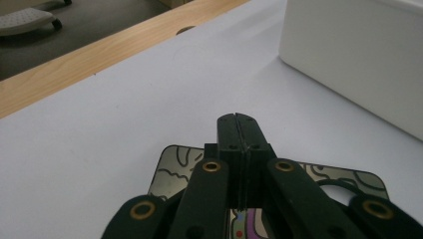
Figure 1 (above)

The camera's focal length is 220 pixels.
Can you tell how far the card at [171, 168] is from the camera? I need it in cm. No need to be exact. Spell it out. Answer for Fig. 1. sixteen centimetres
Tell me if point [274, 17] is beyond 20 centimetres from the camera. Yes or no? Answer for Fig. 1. yes
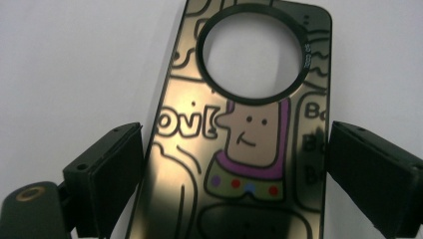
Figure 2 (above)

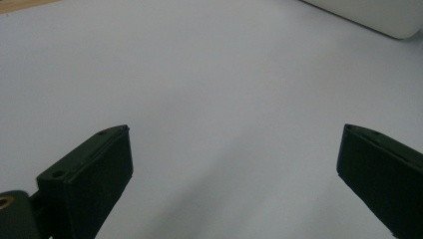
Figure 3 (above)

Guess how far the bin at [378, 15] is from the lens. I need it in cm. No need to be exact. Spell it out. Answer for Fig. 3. thirty centimetres
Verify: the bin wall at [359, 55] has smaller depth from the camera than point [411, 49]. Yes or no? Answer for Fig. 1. no
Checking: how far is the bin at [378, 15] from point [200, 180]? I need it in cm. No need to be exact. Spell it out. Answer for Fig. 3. thirty-four centimetres
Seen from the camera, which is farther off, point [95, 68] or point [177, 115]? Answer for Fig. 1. point [95, 68]
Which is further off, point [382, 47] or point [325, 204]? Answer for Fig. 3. point [382, 47]
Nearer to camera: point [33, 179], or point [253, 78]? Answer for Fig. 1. point [33, 179]
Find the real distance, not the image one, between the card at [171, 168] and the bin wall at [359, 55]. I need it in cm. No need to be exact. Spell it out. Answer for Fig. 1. seventeen centimetres
